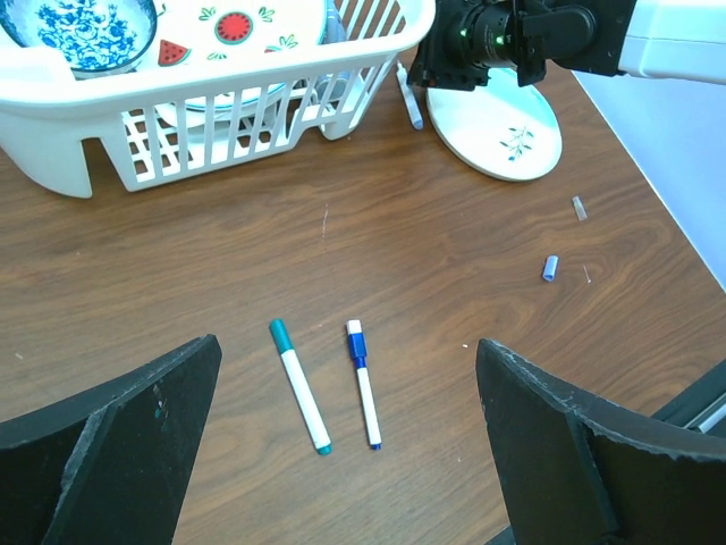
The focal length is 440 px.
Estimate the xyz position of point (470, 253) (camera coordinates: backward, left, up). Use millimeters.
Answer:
(-506, -114, 26)

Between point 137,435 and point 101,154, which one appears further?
point 101,154

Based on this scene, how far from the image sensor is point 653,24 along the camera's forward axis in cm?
30.1

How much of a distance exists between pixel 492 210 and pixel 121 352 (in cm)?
42.4

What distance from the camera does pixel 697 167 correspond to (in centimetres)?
66.4

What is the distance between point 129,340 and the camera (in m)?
0.36

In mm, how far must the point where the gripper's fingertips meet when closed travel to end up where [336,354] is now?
268

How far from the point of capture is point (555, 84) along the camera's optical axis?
69.5 cm

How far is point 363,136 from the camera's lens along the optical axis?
1.721 feet

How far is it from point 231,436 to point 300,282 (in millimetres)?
150

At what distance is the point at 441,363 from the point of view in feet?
1.45

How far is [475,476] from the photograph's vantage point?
0.41 meters

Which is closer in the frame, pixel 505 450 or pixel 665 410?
pixel 505 450

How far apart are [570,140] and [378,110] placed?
0.30 m

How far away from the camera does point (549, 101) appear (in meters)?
0.67

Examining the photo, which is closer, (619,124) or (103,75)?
(103,75)

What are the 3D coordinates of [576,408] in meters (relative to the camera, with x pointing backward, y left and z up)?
(-0.088, -0.041, -0.026)

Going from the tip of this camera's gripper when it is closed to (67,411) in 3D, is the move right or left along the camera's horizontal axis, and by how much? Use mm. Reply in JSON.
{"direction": "left", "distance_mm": 50}

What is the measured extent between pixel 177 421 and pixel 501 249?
0.46 metres

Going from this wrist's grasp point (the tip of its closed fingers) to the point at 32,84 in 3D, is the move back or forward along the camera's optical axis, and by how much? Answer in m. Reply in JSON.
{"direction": "forward", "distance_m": 0.102}

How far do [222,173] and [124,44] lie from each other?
0.476 ft

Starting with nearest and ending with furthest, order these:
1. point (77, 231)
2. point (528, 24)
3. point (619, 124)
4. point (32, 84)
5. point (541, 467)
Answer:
point (541, 467)
point (32, 84)
point (528, 24)
point (77, 231)
point (619, 124)

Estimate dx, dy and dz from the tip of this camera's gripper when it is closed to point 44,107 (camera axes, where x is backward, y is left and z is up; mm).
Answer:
(-109, 183, 124)

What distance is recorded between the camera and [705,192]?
664mm

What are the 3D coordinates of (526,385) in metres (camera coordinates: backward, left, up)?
(-0.103, -0.037, -0.025)

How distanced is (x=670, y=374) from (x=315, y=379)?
1.442 feet

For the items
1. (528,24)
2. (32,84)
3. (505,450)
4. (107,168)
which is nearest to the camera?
(505,450)
